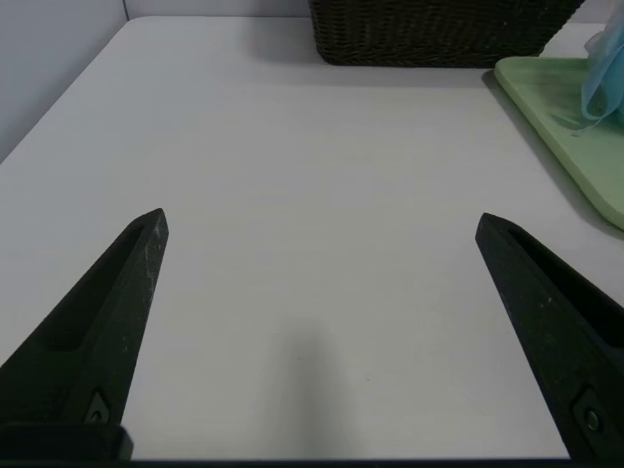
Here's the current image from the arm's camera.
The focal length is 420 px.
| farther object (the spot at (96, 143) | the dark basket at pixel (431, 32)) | the dark basket at pixel (431, 32) |
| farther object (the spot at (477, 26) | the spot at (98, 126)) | the spot at (477, 26) |
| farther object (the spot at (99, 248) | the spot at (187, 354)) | the spot at (99, 248) |
